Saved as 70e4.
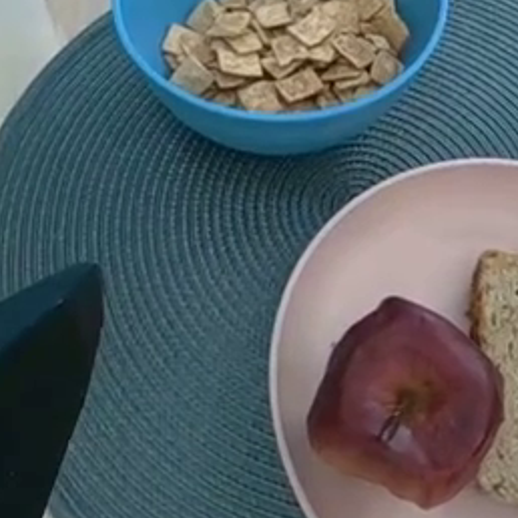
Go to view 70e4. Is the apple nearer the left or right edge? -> right
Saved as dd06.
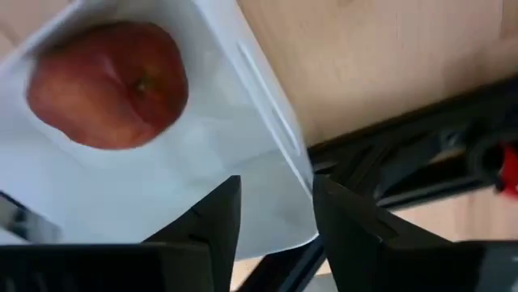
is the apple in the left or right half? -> left
